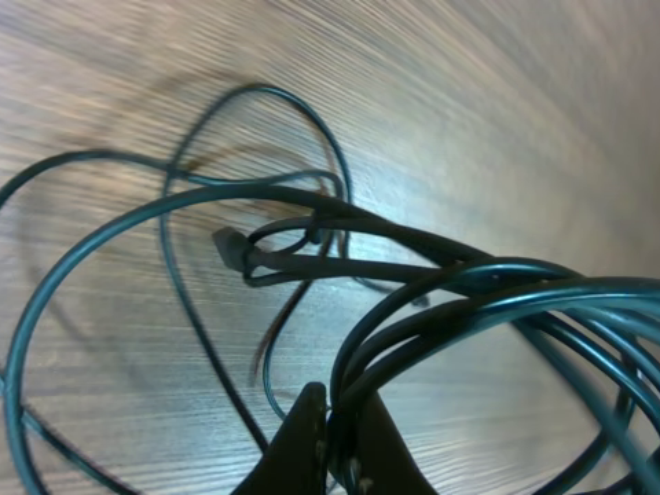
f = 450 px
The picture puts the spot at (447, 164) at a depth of 0.277 metres.
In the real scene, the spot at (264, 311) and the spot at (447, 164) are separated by 0.144 metres, point to point.
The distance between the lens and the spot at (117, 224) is 0.174 metres.
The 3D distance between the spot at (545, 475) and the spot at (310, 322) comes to 0.533 metres.
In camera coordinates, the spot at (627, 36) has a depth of 0.349 metres.
